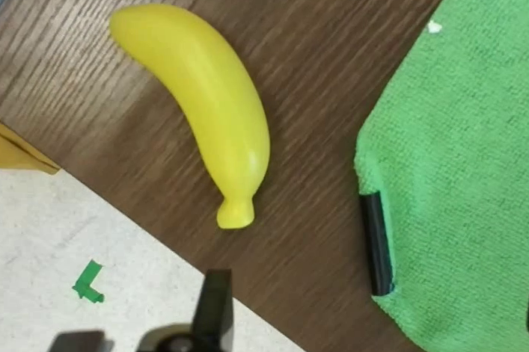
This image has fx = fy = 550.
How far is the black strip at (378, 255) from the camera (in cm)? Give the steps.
Actual span: about 4.9 cm
Edge pixels: (370, 193), (384, 295)
Apparent span = sqrt((384 - 370)^2 + (295 - 193)^2) = 103 px
Depth = focal length * actual span / apparent span = 550 * 4.9 / 103 = 26.2 cm
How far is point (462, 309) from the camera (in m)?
0.260
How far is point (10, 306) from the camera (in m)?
1.020
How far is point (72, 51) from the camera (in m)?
0.228
